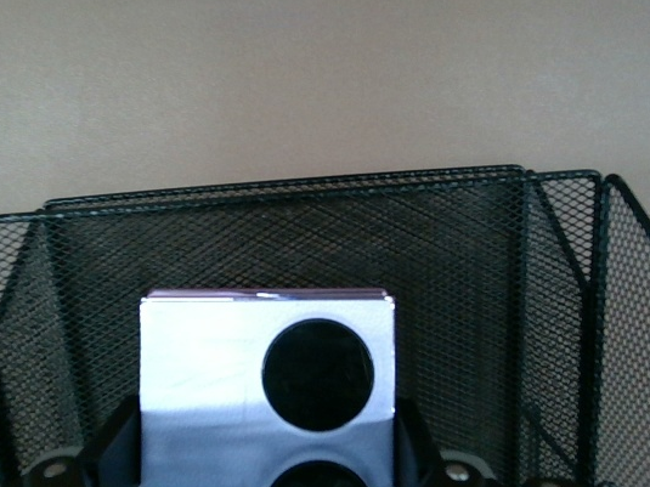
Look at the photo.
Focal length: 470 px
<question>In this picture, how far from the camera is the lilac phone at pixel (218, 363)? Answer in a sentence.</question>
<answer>I'd estimate 5.0 in.</answer>
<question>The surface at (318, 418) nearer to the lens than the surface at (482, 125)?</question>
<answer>yes</answer>
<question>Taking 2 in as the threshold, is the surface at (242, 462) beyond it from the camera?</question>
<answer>yes</answer>
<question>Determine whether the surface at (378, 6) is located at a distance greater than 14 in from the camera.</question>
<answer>no</answer>
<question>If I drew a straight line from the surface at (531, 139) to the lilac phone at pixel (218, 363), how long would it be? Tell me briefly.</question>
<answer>Around 7.8 in, point to point.</answer>
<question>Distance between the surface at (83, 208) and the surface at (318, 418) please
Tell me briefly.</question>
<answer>Estimated: 6.1 in.</answer>
